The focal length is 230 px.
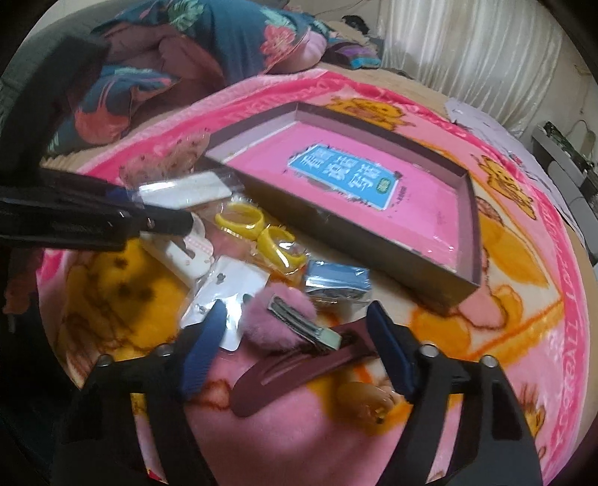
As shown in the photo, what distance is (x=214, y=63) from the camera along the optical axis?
14.80 inches

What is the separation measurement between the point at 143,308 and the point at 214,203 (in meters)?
0.097

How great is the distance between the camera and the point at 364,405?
4.03 inches

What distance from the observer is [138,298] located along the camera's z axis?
14.0 cm

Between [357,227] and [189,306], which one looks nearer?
[189,306]

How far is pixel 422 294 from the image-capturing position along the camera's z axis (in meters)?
0.169

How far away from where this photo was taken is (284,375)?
0.106 meters

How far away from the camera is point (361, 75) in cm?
83.8

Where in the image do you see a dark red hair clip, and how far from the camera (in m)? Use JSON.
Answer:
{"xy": [299, 374], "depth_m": 0.104}

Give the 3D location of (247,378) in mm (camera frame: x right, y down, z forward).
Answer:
(-29, 77, 115)

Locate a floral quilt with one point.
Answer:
(187, 48)

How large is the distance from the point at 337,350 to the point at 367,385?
30 mm

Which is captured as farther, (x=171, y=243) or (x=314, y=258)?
(x=314, y=258)

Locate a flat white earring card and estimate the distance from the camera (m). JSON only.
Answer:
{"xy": [224, 288], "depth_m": 0.143}

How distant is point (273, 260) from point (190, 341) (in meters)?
0.086

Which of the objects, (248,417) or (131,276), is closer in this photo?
(248,417)

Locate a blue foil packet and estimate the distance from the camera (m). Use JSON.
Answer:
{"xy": [336, 280], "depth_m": 0.138}

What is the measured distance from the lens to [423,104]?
25.88 inches

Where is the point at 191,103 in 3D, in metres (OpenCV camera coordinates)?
(-0.271, -0.365, 0.462)

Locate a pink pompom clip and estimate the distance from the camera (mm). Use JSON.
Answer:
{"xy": [276, 321], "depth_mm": 110}

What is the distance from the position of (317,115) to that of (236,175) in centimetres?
23.0

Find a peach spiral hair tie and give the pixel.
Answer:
[362, 400]

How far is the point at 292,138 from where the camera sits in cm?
31.1
